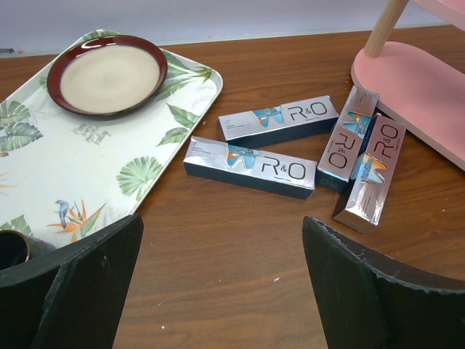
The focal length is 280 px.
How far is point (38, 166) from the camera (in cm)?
42.4
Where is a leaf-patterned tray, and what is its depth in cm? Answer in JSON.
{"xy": [76, 172], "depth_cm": 42.0}
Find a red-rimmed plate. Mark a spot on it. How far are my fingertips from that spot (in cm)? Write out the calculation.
Where the fingertips would meet: at (221, 223), depth: about 14.8 cm
Red-rimmed plate: at (105, 76), depth: about 50.0 cm
Forward = object depth - fingertip depth = 50.0 - 14.8 = 35.2 cm
Right of the fingertips: about -22.6 cm
Down from the fingertips: about -20.3 cm
Distance = sqrt(forward^2 + right^2 + down^2) = sqrt(35.2^2 + (-22.6)^2 + (-20.3)^2) = 46.5 cm
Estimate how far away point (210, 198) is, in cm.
41.6
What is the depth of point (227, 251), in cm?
38.2
